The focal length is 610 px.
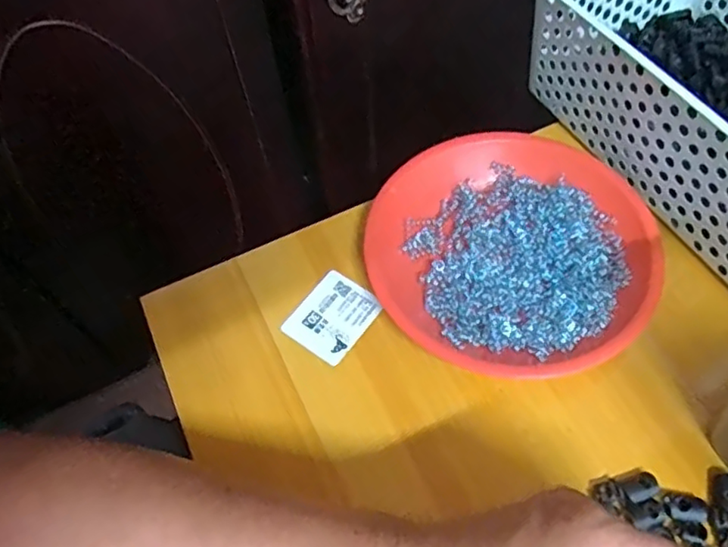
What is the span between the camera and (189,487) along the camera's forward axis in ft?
0.942

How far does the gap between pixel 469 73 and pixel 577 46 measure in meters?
0.250

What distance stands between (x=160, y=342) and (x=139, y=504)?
154 millimetres

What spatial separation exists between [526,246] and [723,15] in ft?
0.972

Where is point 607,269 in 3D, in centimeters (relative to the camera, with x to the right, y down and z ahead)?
(16.4, -0.3, 40.7)

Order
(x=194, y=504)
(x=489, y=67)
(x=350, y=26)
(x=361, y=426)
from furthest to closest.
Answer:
(x=489, y=67) → (x=350, y=26) → (x=361, y=426) → (x=194, y=504)

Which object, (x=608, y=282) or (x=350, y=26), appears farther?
(x=350, y=26)

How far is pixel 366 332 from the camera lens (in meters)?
0.414

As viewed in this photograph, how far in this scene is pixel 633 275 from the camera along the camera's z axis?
0.404 m

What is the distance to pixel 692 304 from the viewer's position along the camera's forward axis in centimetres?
43.4

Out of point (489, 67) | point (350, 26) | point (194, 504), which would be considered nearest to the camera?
point (194, 504)

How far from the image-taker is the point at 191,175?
2.335ft

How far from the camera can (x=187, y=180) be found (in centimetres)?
71.5

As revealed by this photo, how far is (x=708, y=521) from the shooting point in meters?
0.335

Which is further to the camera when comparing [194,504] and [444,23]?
[444,23]

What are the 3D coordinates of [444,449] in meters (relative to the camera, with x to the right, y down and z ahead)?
(0.049, 0.108, 0.371)

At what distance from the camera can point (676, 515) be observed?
1.104ft

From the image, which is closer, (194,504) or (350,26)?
(194,504)

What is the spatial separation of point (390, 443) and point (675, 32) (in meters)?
0.425

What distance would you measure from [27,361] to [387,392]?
23.25 inches

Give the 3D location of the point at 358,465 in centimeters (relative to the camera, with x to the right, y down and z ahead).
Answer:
(-0.3, 11.7, 37.0)

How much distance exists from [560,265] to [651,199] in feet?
0.306

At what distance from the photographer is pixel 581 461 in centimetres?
36.4
